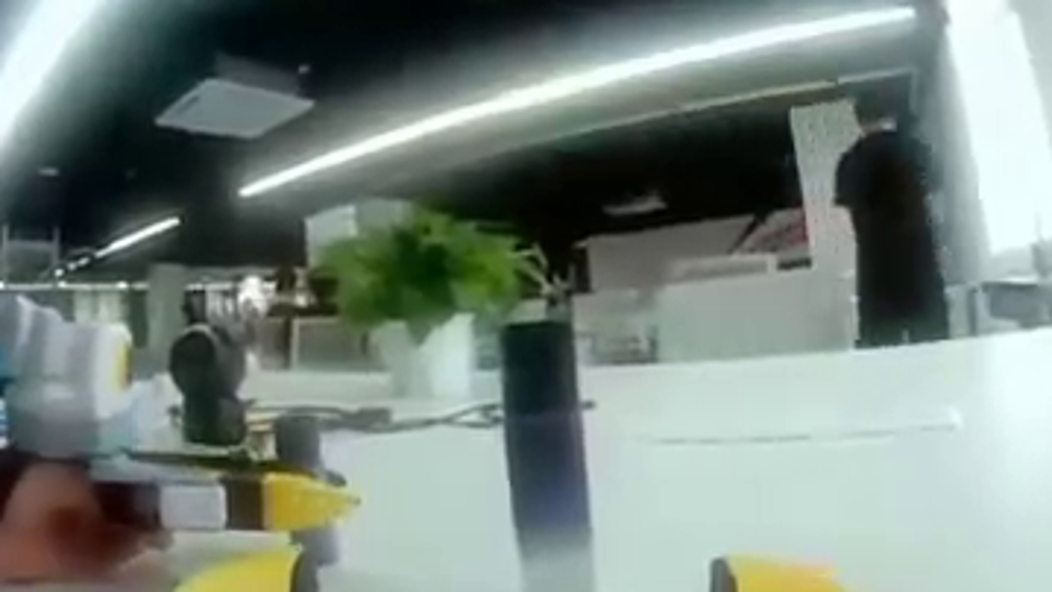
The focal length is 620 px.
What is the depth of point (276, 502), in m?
0.246
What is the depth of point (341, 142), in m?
4.519
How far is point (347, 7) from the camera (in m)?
2.980
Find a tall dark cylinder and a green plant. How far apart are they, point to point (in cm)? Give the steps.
Tall dark cylinder: pixel (546, 452), depth ~ 22.1 cm
Green plant: pixel (429, 268), depth ~ 94.3 cm
Offset across the image ~ 18.2 cm
Depth offset = 94.3 - 22.1 = 72.2 cm
Straight-line distance = sqrt(offset across the image**2 + depth offset**2) = sqrt(18.2**2 + 72.2**2) = 74.5 cm
